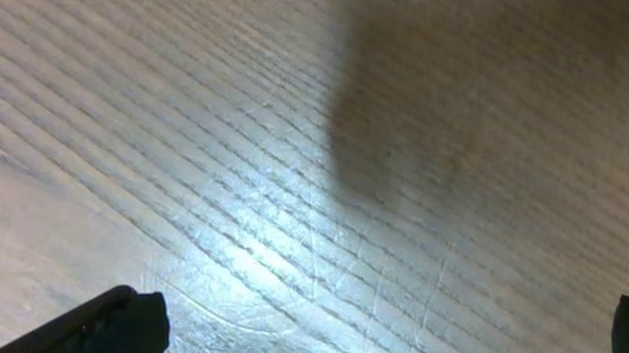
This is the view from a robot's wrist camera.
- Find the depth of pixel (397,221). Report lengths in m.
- 0.174 meters
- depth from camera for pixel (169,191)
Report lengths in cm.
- 18.7 centimeters
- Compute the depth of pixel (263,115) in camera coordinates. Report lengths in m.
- 0.175 meters
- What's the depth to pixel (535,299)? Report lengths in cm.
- 17.0 centimeters
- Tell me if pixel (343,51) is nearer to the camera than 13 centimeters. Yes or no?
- no
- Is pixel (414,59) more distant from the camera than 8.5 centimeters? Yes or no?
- yes
